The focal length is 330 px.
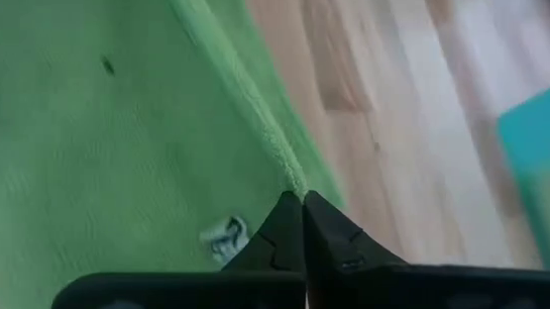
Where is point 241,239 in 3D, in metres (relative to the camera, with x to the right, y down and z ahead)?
(-0.016, 0.039, 0.151)

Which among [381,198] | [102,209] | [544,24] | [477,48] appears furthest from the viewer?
[544,24]

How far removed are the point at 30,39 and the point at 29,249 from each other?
9.2 cm

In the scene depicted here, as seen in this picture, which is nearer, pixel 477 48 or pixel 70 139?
pixel 70 139

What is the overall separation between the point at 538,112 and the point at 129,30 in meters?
0.289

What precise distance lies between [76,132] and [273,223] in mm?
109

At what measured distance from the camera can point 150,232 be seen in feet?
0.461

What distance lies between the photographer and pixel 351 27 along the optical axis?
24.7cm

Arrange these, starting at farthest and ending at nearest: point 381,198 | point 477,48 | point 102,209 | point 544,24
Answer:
point 544,24 > point 477,48 > point 381,198 > point 102,209

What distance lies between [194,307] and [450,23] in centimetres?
34.4

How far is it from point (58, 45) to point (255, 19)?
0.116 metres

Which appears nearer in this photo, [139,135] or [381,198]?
[139,135]

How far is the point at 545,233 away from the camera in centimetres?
24.8

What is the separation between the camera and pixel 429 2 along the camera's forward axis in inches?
11.72

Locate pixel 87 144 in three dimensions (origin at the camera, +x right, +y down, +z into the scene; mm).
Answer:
(-83, -4, 140)

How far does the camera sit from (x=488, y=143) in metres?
0.273

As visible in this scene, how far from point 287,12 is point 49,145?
167 mm

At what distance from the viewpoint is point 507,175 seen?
27.0cm

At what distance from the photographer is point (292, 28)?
0.729ft

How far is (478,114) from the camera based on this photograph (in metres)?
0.279

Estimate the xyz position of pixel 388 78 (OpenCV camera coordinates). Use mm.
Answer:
(84, -57, 247)

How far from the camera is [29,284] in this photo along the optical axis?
0.120 metres
